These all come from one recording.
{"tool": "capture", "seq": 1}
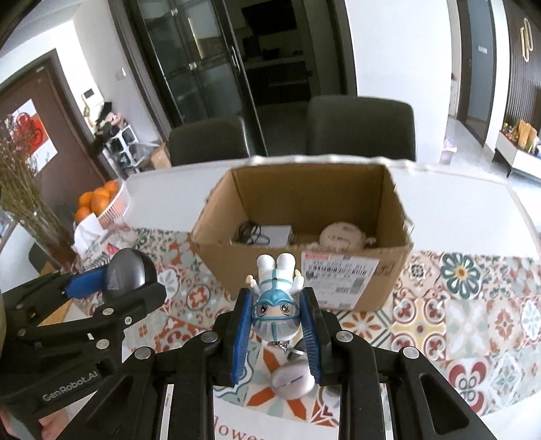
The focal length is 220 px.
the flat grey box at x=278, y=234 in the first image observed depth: 0.390m
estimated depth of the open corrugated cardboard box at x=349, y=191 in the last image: 0.317m
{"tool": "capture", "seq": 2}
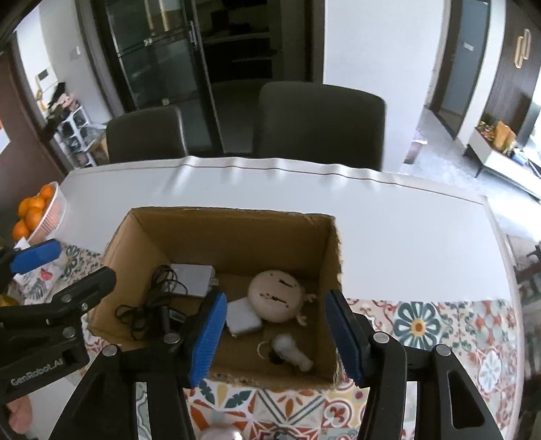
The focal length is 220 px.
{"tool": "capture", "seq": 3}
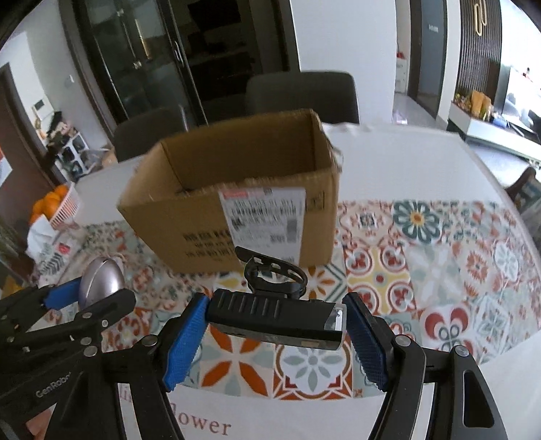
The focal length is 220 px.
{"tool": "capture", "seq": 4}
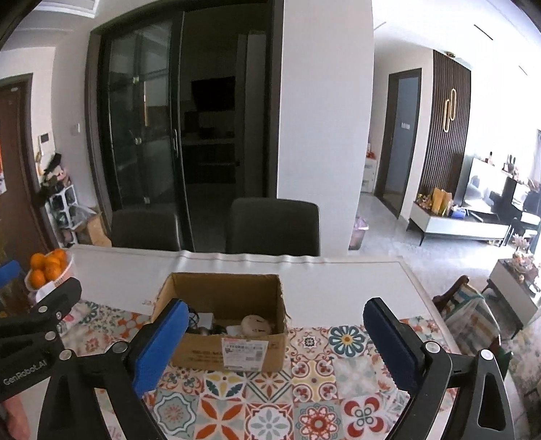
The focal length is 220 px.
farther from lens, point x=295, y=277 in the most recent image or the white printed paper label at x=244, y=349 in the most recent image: point x=295, y=277 in the most recent image
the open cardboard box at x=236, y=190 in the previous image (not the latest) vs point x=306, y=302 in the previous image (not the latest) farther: the open cardboard box at x=236, y=190 in the previous image (not the latest)
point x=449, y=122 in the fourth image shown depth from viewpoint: 1.812m
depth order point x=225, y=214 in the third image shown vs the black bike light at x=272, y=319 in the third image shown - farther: point x=225, y=214 in the third image shown
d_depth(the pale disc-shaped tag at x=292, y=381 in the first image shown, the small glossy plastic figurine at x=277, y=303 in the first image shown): 0.111m
